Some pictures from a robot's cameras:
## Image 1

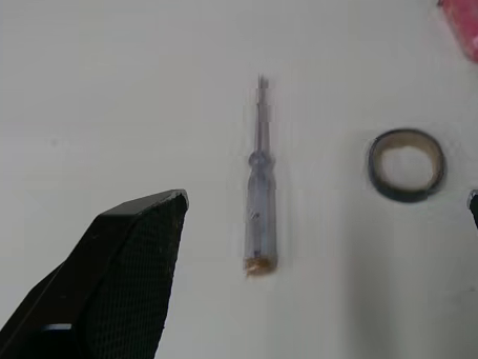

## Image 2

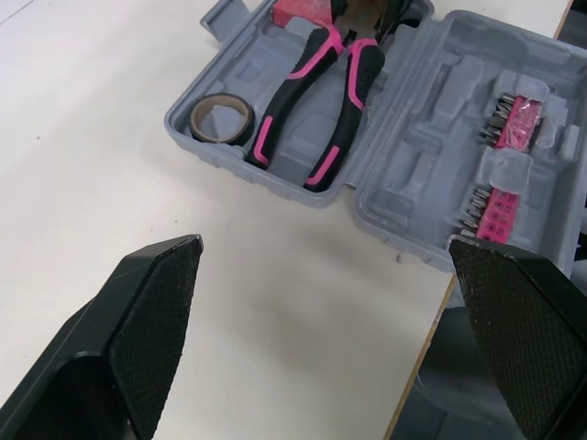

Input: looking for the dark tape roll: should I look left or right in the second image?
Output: Left.
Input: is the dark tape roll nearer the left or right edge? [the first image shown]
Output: Right.
